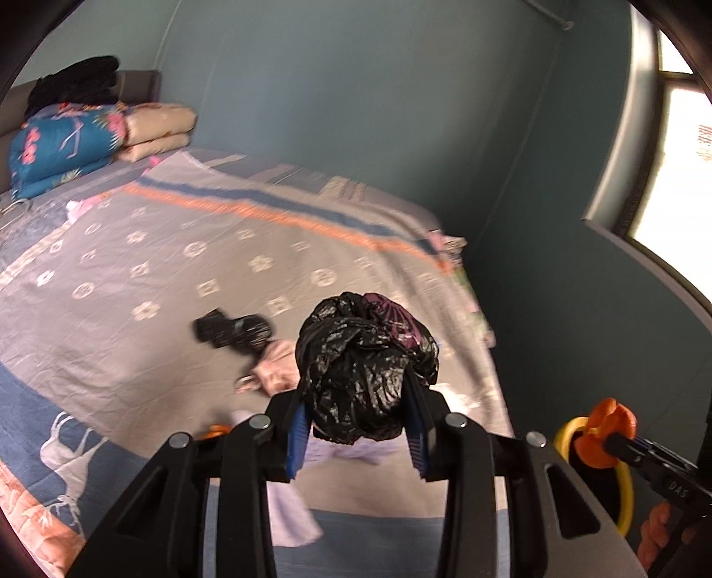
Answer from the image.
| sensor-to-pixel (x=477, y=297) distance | 144 centimeters |
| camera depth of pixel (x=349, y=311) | 13 centimeters |
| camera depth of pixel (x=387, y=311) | 13 centimeters |
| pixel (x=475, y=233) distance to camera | 162 centimeters |
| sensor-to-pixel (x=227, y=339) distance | 35 centimeters |
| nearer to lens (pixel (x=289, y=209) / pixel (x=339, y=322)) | Pixel (x=339, y=322) |
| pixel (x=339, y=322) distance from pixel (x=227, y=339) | 30 centimeters |
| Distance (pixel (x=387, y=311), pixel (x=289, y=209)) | 70 centimeters |
